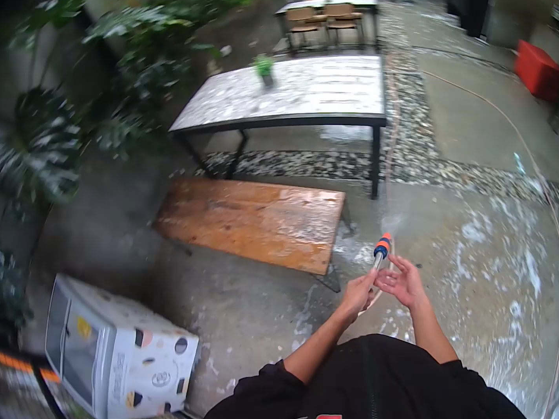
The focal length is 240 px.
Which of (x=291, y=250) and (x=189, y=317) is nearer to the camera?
(x=291, y=250)

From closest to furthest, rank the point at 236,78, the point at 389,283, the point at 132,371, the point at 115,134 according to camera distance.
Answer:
1. the point at 389,283
2. the point at 132,371
3. the point at 115,134
4. the point at 236,78

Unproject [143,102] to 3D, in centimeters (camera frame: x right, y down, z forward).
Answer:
(-86.4, -66.0, 121.4)

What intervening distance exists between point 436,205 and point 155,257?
2092 millimetres

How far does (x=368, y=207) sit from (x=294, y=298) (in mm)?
733

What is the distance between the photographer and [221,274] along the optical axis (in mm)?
1599

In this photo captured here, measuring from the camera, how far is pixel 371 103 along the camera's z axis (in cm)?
90.4

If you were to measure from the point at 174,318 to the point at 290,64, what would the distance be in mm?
1856

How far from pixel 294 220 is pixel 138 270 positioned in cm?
136.0

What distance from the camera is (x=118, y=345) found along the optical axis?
753mm

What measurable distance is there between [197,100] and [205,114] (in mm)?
280

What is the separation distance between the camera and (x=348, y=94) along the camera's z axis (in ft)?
3.221

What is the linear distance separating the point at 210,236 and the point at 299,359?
89.5cm

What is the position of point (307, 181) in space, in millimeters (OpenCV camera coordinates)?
(202, -203, 1749)

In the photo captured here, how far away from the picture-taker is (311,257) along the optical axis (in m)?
0.931

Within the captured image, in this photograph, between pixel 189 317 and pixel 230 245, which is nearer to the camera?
pixel 230 245

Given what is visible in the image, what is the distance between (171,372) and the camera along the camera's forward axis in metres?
1.053

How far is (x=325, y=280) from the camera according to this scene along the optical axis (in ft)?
4.005

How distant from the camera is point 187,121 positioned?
128.6 cm

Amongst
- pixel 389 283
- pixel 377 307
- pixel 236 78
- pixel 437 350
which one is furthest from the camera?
pixel 236 78

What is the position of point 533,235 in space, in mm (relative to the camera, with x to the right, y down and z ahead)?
(1740, 159, 944)

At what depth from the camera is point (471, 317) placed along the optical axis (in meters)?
0.934

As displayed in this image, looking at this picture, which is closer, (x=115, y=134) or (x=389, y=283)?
(x=389, y=283)
